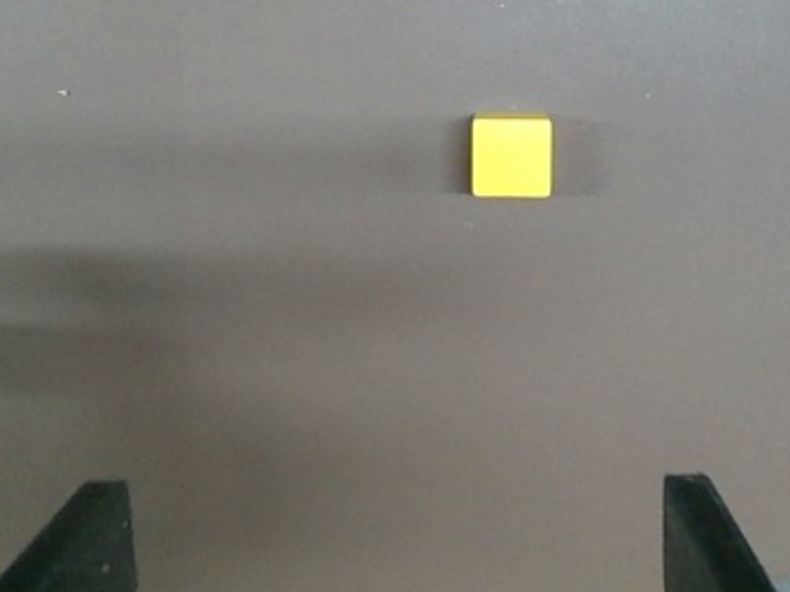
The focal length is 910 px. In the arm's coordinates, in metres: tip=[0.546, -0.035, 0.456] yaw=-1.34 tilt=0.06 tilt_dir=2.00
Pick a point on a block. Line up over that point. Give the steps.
Block: pixel (516, 159)
Going straight down, the gripper lands at: (475, 174)
Gap right in the picture: about 0.026 m
Gap up in the picture: about 0.009 m
Picture right, in the arm's axes = (cos(yaw), sin(yaw)) = (cos(-1.34), sin(-1.34)) = (0.229, -0.973)
Picture up, in the arm's axes = (-sin(yaw), cos(yaw)) = (0.973, 0.229)
Move = gap right * picture right + gap up * picture up = 0.026 * (0.229, -0.973) + 0.009 * (0.973, 0.229) = (0.015, -0.023) m
Target = tip + move = (0.546, -0.035) + (0.015, -0.023) = (0.561, -0.058) m
Length of the move = sqrt(0.015^2 + (-0.023)^2) = 0.027 m
Lined up before moving (within 0.02 m)? 0.027 >= 0.02, so no
